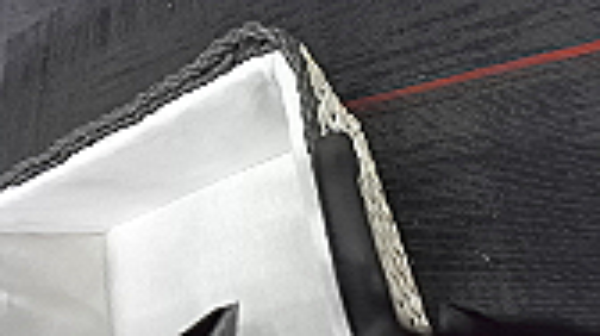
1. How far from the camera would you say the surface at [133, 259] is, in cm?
40.0cm
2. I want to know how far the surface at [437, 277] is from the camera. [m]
0.268m
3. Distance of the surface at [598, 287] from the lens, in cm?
22.3cm
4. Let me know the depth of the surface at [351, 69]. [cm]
33.8cm
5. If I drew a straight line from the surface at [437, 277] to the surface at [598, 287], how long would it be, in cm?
10.6cm
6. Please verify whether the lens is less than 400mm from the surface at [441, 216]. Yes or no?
Yes
